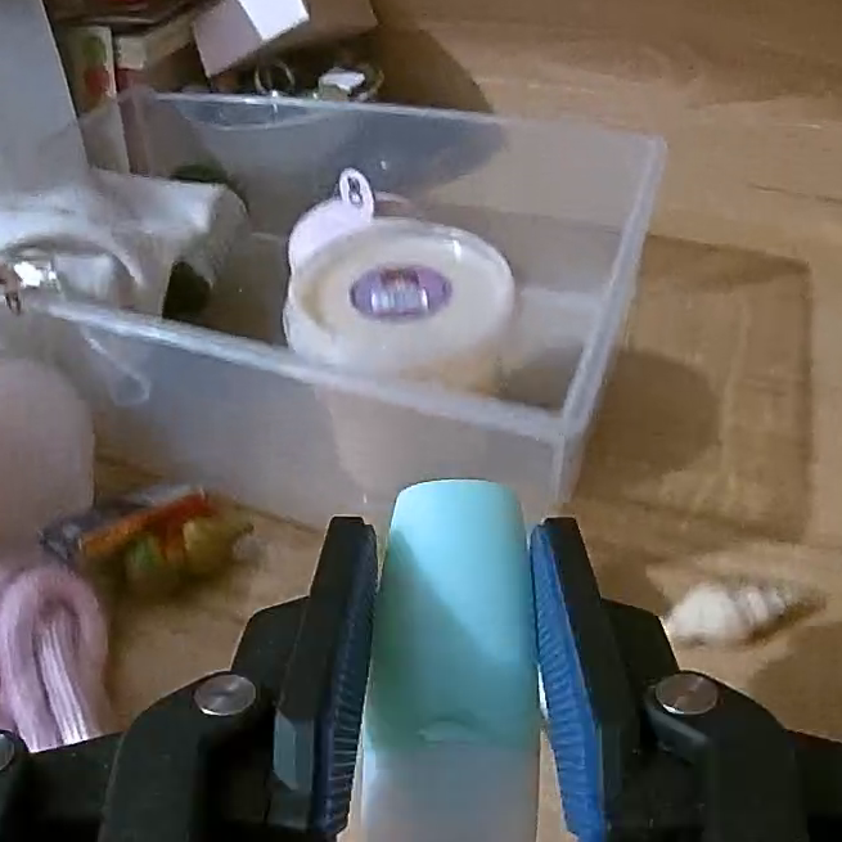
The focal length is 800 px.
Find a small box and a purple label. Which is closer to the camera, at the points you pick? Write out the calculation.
Small box: at (304, 1), depth ≈ 34.3 cm
Purple label: at (390, 292), depth ≈ 22.1 cm
Compare the depths: 22.1 < 34.3
Closer: purple label
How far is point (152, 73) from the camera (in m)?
0.36
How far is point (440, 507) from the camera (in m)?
0.12
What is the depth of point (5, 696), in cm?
16.4
